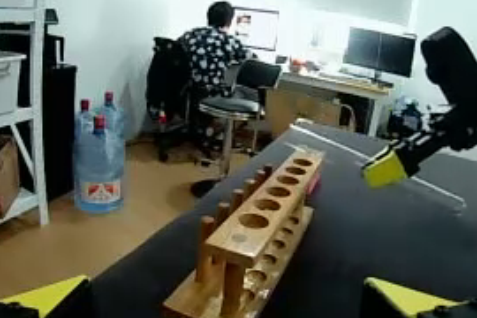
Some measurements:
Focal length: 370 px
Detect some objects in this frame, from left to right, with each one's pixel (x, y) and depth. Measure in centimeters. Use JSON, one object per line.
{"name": "blue water bottle", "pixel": [98, 158], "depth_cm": 172.9}
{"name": "black office chair", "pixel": [246, 101], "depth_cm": 197.3}
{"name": "computer monitor", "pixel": [257, 29], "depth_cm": 286.8}
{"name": "cardboard box", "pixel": [283, 106], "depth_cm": 176.2}
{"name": "white desk", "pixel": [375, 94], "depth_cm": 222.9}
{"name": "computer monitor", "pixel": [378, 52], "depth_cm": 258.1}

